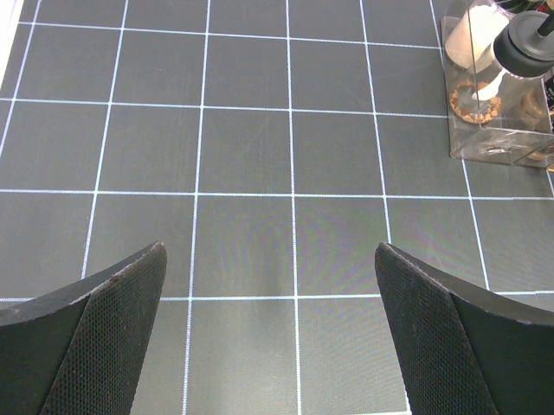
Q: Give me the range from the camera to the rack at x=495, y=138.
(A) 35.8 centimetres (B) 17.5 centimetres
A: (A) 35.8 centimetres
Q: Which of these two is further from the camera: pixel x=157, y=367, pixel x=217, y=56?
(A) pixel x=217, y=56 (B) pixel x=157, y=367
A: (A) pixel x=217, y=56
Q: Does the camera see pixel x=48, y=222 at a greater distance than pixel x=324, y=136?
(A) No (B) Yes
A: (A) No
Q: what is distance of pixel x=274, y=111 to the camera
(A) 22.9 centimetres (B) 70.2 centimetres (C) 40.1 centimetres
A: (C) 40.1 centimetres
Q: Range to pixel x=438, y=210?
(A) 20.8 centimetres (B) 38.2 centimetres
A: (B) 38.2 centimetres
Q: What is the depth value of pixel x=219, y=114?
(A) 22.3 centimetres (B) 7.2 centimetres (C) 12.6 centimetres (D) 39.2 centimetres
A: (D) 39.2 centimetres
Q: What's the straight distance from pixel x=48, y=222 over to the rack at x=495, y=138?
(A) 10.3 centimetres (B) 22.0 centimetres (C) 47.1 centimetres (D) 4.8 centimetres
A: (C) 47.1 centimetres
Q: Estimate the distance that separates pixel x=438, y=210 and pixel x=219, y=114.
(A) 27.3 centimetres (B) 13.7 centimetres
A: (A) 27.3 centimetres
